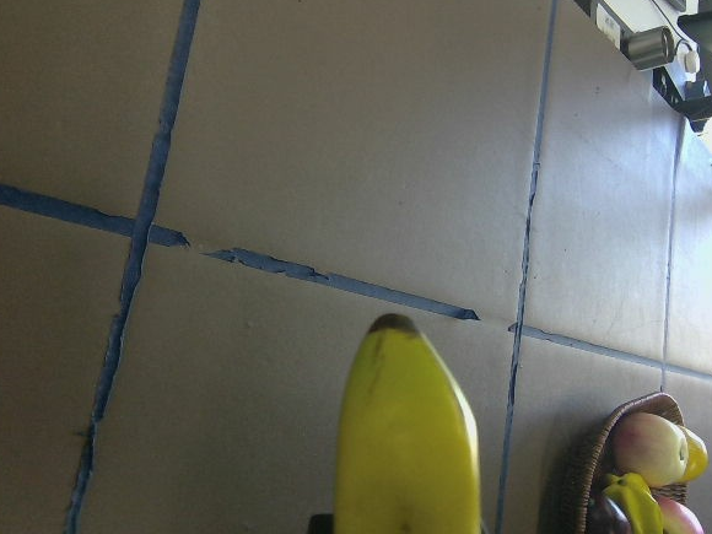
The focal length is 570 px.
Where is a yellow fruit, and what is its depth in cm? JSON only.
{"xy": [406, 442], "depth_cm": 11.8}
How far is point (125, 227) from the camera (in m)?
0.313
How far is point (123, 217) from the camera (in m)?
0.312
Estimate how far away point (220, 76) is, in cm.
35.6
